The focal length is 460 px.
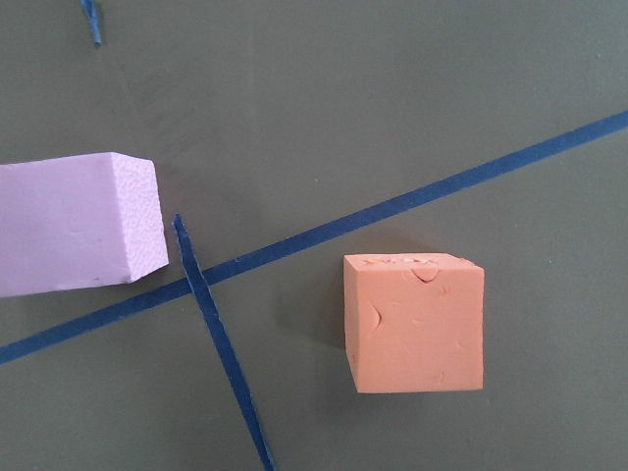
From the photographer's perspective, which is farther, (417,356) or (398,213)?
(398,213)

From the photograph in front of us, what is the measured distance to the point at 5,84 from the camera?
25.4 cm

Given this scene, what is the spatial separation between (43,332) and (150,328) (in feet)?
0.203

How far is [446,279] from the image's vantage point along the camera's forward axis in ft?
0.699

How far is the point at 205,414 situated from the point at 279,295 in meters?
0.084

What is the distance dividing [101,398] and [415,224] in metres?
0.213

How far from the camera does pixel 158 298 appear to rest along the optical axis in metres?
0.268

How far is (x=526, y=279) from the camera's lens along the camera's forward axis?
10.91 inches

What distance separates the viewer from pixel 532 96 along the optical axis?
0.881 ft

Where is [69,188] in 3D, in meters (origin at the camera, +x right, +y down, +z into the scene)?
(-0.110, -0.022, 0.204)

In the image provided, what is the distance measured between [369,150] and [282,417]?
0.168 meters

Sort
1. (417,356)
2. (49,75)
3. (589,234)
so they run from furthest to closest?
1. (589,234)
2. (49,75)
3. (417,356)

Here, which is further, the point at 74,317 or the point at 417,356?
the point at 74,317

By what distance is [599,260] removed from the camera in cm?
27.8

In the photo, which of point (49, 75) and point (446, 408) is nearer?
point (49, 75)

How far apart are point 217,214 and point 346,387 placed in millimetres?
129

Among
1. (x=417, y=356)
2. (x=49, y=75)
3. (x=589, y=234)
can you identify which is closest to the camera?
(x=417, y=356)

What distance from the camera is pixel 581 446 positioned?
11.28 inches

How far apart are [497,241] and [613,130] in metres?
0.097

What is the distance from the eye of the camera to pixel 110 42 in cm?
25.5

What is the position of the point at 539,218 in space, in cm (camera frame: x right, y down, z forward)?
(13.5, -1.2, 27.4)

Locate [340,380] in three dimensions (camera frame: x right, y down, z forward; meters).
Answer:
(0.015, 0.086, 0.276)

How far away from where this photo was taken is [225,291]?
26.9 centimetres
